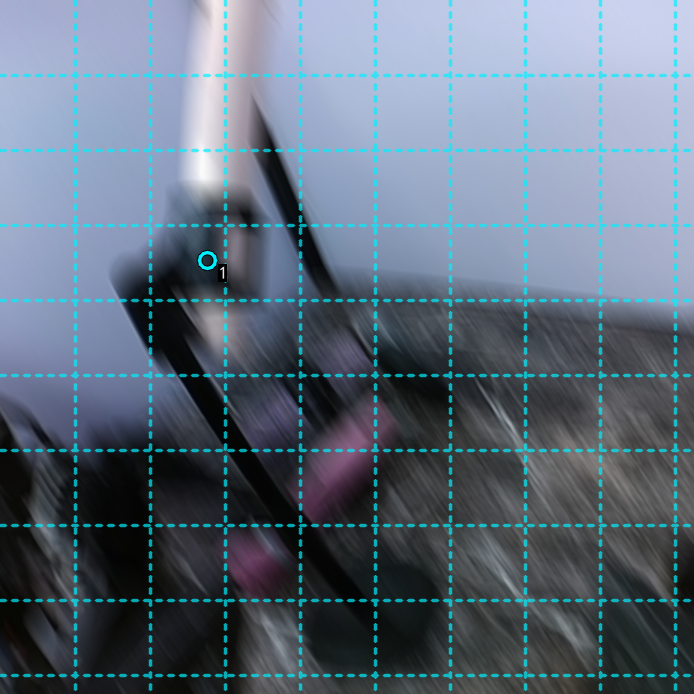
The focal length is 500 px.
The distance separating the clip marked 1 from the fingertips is 17 cm.
